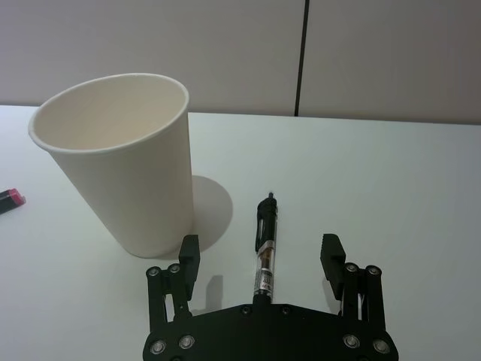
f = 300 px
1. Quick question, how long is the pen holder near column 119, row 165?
I'd put the pen holder near column 119, row 165 at 11.8 cm.
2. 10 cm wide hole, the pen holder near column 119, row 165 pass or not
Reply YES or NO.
YES
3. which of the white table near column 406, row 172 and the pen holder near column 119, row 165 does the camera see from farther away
It would be the white table.
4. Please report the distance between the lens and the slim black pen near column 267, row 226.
23.0 cm from the camera.
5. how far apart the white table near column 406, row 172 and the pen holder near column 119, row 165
Close to 26.1 cm.
